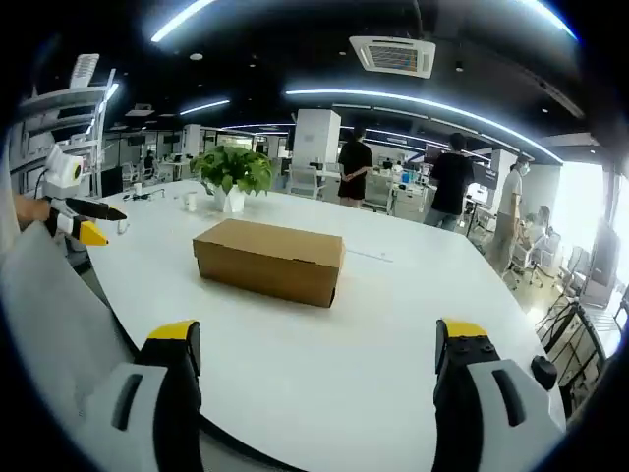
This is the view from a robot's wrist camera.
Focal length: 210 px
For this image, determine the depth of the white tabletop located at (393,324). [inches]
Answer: Measured from the camera, the white tabletop located at (393,324) is 13.4 in away.
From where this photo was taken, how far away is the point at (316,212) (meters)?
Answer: The distance from the camera to the point at (316,212) is 1.015 m.
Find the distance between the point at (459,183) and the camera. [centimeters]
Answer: From where the picture was taken, the point at (459,183) is about 164.7 cm away.
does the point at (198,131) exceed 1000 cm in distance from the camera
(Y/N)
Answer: N
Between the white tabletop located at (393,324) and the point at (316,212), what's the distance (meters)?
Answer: In the real scene, the white tabletop located at (393,324) and the point at (316,212) are separated by 0.740 m, point to point.
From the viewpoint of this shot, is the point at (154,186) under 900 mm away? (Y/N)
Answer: N
